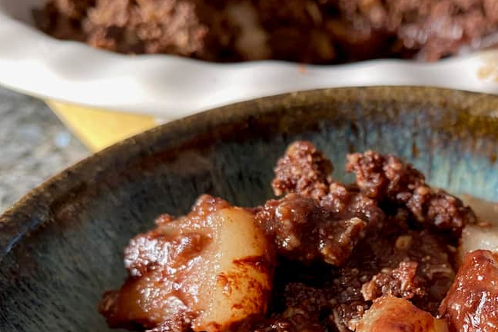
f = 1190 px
the cooked pear piece at (197, 271) z distance from camera = 196 millimeters.
depth of the point at (180, 269) = 198 millimeters.
the point at (429, 289) depth (from camera) = 199 millimeters.
